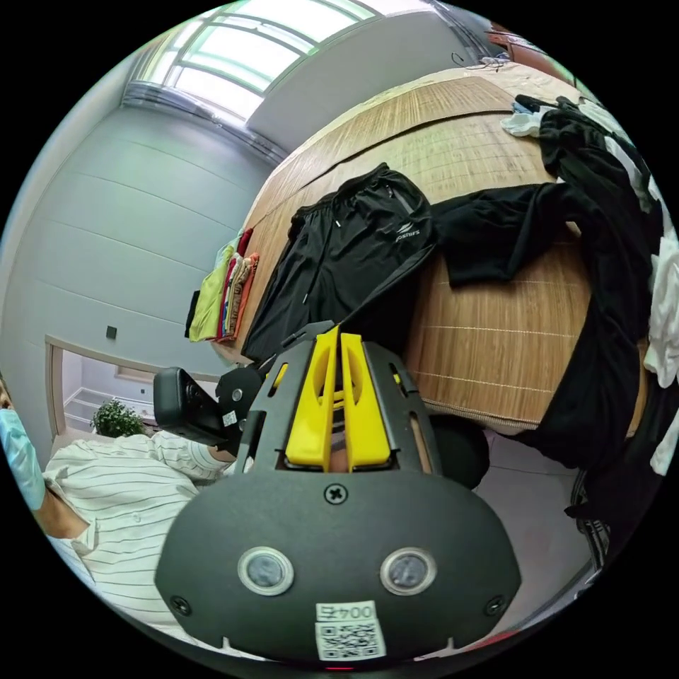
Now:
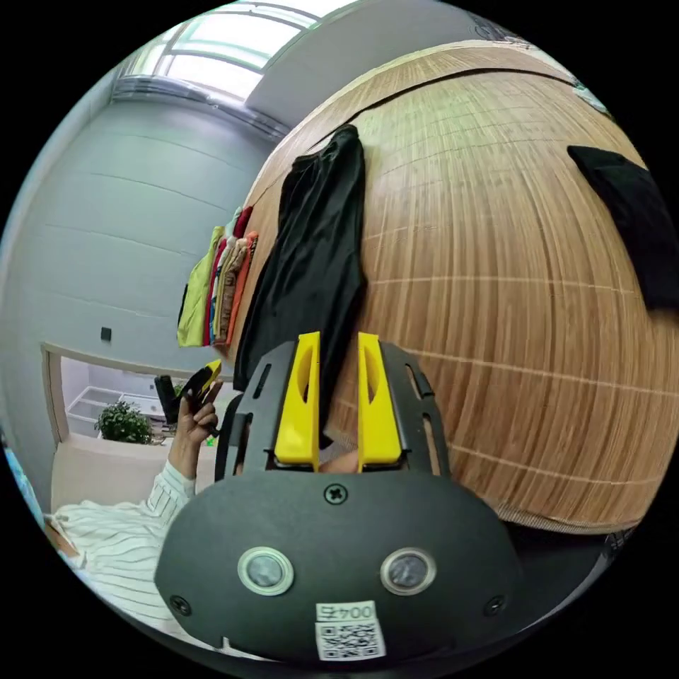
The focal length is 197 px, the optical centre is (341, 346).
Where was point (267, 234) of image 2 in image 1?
[268, 256]
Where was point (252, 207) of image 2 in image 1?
[252, 229]
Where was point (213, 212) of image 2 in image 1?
[214, 227]
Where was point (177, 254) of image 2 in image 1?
[180, 263]
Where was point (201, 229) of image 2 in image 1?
[202, 242]
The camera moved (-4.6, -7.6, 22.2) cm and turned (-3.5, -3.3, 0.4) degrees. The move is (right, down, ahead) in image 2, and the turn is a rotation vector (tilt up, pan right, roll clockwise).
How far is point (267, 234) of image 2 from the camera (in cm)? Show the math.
In image 1: (268, 256)
Lens distortion: too large to triangulate
Depth by eye ≈ 53.3 cm
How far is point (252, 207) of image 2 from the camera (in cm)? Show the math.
In image 1: (252, 229)
Lens distortion: too large to triangulate
Depth by eye ≈ 83.0 cm
